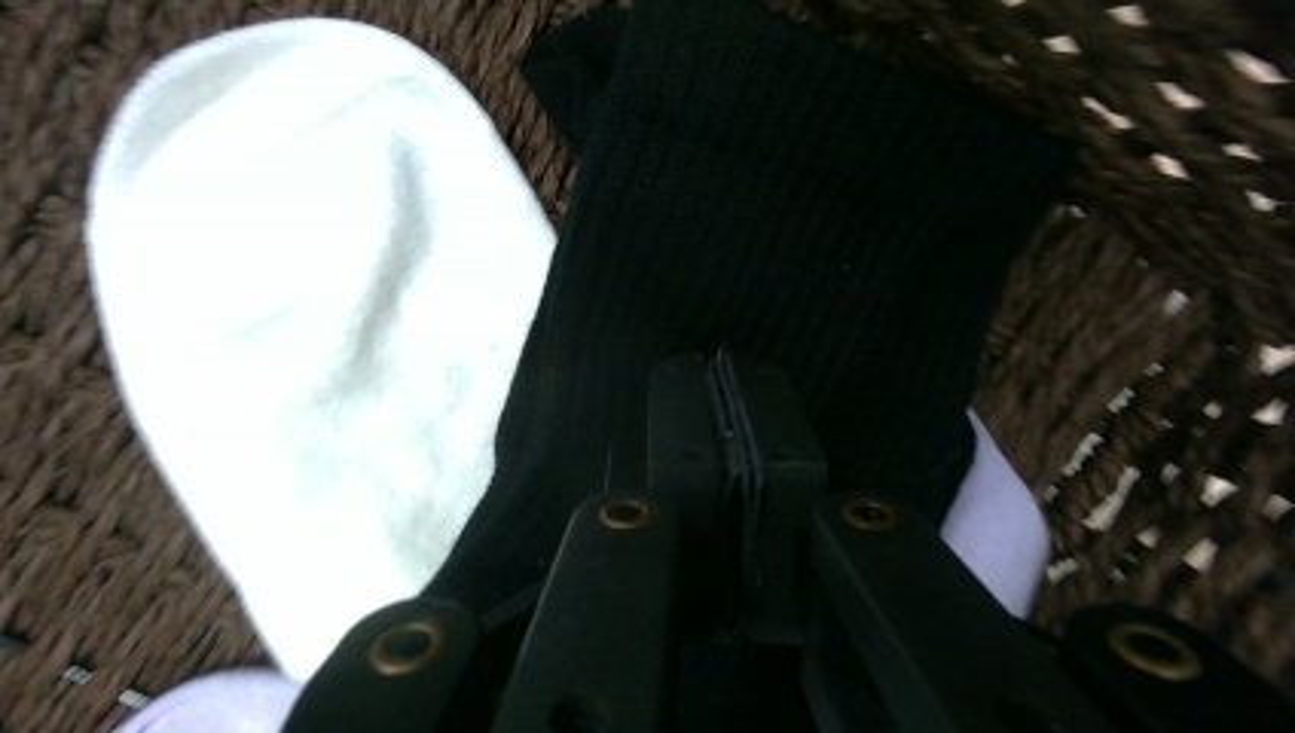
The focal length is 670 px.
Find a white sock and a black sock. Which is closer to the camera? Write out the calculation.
White sock: at (303, 306), depth ≈ 11.4 cm
Black sock: at (792, 215), depth ≈ 9.1 cm
Depths: 9.1 < 11.4
Closer: black sock
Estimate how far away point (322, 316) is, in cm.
11.4
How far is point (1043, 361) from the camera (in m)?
0.133
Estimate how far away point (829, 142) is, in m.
0.089
